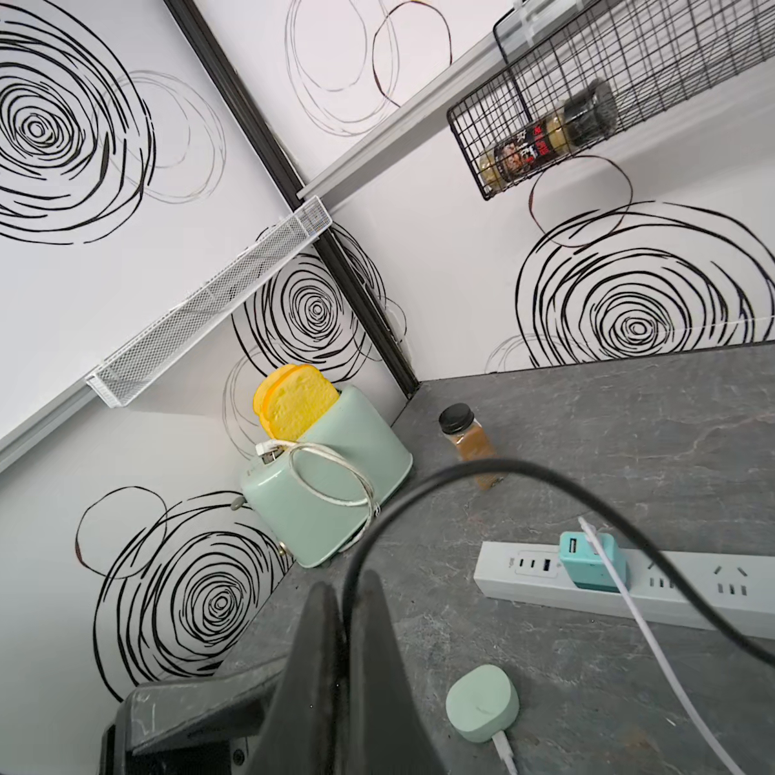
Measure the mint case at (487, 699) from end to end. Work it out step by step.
Real size ≈ 6.1 cm
Opposite edges: (452, 723), (512, 684)
Size in pixels = √((512 - 452)² + (723 - 684)²) = 72 px
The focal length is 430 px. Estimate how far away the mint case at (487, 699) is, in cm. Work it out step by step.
Distance = focal length · real size / size in pixels = 430 · 6.1 / 72 = 36.4 cm
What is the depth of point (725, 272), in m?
0.515
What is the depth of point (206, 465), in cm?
70.9
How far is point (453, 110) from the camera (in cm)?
55.7
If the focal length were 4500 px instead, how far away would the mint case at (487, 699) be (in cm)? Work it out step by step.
Distance = focal length · real size / size in pixels = 4500 · 6.1 / 72 = 381.2 cm
